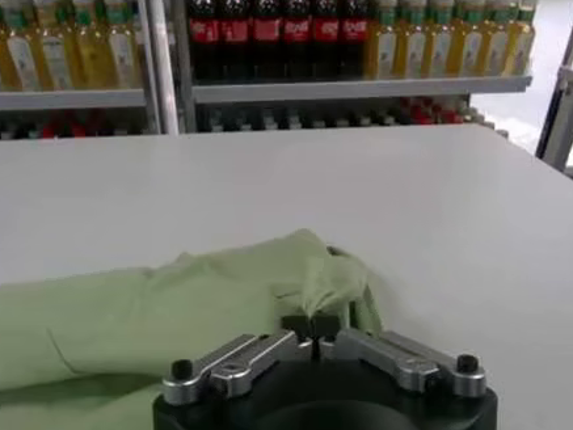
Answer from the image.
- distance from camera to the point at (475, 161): 19.5 inches
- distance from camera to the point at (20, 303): 10.8 inches
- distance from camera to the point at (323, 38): 41.2 inches
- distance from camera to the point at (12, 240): 14.0 inches
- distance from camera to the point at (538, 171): 18.6 inches
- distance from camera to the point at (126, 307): 10.5 inches
